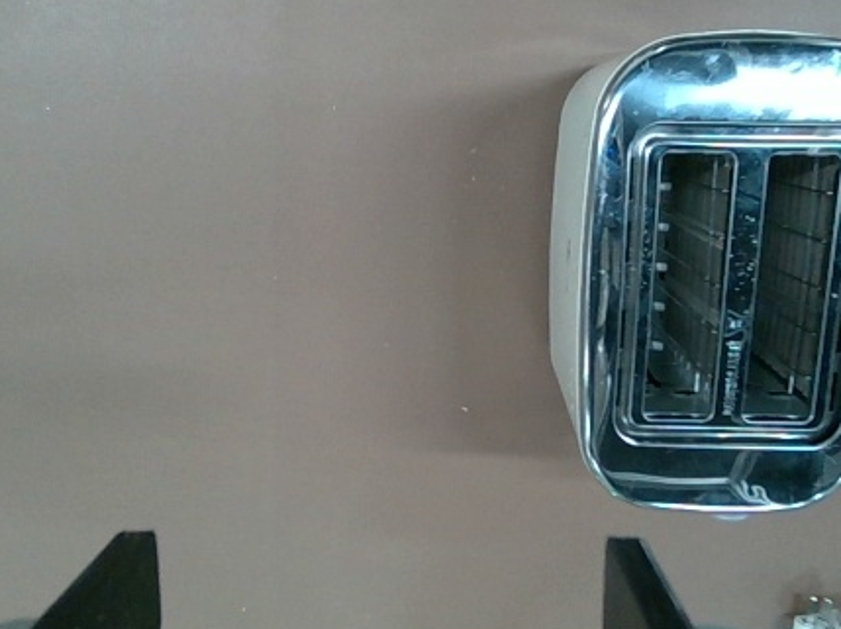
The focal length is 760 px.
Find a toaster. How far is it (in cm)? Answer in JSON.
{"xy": [732, 161], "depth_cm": 36.9}
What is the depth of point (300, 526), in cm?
61.3
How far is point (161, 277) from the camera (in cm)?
57.8
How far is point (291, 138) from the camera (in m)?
0.55
